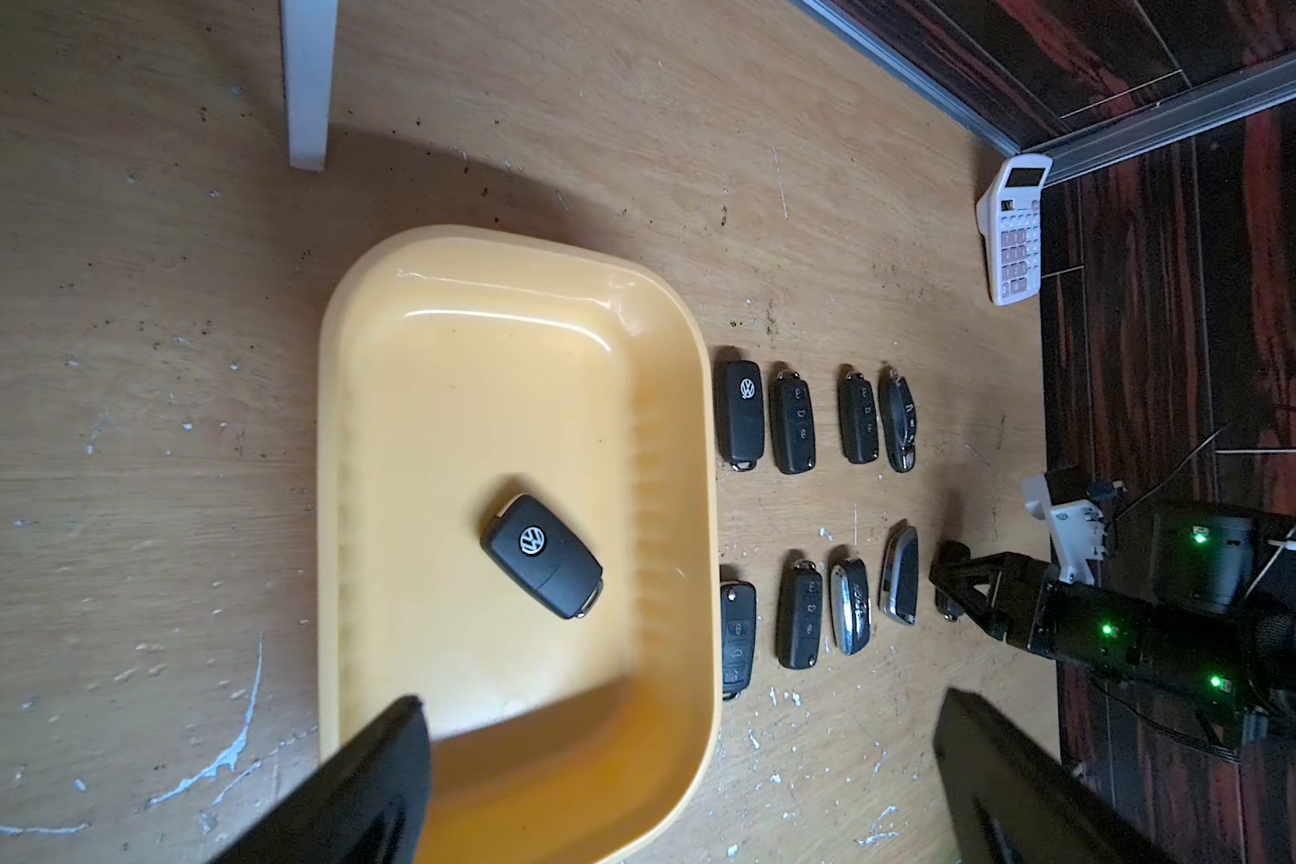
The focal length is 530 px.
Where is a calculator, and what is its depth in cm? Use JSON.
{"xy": [1013, 199], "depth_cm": 59.8}
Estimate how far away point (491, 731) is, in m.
0.259
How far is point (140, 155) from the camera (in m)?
0.199
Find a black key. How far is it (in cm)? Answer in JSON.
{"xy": [855, 392], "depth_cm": 43.2}
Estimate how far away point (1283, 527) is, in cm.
30.9
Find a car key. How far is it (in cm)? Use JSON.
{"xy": [529, 543], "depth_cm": 25.7}
